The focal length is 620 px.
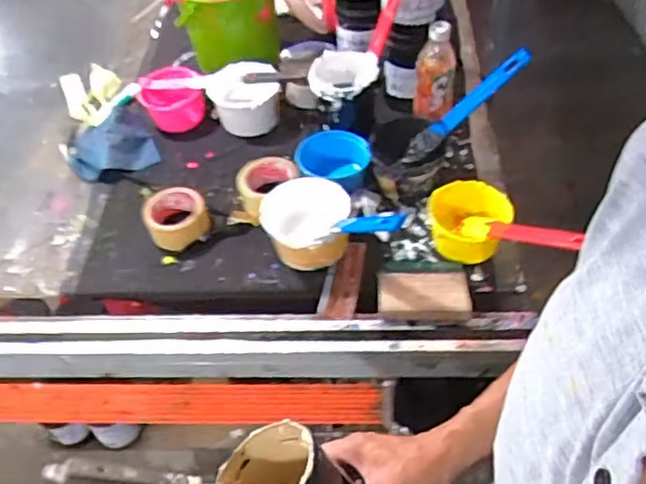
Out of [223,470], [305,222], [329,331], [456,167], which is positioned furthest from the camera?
[456,167]

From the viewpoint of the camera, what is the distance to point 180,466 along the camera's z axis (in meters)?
1.495

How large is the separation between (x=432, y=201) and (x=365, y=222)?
0.182 m

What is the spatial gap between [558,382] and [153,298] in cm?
68.4

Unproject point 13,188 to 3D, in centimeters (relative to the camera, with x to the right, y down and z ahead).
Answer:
(-52.7, -9.1, 105.6)

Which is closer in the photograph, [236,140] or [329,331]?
[329,331]

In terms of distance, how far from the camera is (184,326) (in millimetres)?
835

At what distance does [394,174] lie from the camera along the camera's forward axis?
3.057 ft

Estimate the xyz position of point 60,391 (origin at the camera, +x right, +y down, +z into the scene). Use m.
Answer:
(-0.454, 0.260, 1.075)

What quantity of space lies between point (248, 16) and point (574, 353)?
0.985 metres

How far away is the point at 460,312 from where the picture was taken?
796 millimetres

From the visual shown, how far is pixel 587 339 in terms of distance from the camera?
0.301 meters

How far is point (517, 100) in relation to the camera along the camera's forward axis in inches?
73.49

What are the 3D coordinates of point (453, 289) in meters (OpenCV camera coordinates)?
(0.172, 0.063, 0.818)

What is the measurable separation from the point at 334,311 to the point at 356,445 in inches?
12.42

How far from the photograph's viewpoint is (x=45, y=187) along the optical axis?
104.6cm

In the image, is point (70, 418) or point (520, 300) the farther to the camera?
point (70, 418)

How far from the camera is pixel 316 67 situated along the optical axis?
0.940m

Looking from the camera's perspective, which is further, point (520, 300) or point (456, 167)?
point (456, 167)

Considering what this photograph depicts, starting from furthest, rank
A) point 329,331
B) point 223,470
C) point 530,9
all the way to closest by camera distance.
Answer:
point 530,9, point 329,331, point 223,470

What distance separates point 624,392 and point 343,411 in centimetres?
80.6

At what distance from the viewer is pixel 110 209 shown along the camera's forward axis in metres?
1.012

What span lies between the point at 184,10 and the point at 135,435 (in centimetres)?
88.0
